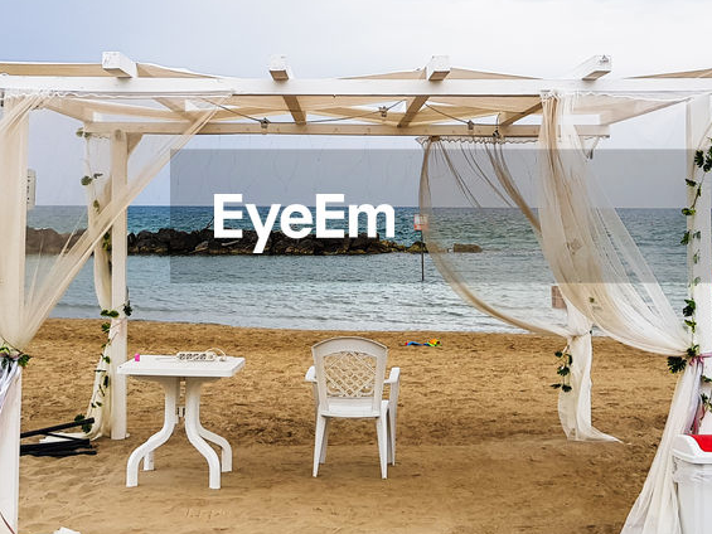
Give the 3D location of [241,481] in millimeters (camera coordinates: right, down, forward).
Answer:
(-654, 1237, 5292)

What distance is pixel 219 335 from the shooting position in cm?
1250

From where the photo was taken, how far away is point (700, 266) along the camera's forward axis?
4148 mm

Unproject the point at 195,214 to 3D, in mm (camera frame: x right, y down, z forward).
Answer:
(-6625, -2244, 37595)

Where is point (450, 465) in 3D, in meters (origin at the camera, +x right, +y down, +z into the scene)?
(0.60, 1.24, 5.63)

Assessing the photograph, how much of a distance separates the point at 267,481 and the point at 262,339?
725 cm

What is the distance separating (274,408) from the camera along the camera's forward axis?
295 inches

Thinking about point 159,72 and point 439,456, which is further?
point 439,456

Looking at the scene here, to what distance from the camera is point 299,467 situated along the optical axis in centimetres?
561

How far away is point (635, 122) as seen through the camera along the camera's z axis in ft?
14.2

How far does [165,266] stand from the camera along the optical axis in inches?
1042

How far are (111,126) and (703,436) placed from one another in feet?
12.8

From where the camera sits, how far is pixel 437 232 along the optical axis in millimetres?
6171

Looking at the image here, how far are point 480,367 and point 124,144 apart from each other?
16.6 feet

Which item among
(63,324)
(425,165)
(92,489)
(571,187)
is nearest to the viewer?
(571,187)

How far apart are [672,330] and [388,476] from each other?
205 cm

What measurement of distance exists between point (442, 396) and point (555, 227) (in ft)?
12.8

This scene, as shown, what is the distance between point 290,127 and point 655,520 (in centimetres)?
317

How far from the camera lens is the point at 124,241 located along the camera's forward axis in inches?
243

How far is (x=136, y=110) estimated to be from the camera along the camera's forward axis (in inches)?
211

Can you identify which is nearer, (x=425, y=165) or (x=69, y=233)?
(x=69, y=233)

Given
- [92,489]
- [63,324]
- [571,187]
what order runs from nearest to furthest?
[571,187] → [92,489] → [63,324]

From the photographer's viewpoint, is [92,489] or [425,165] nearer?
[92,489]
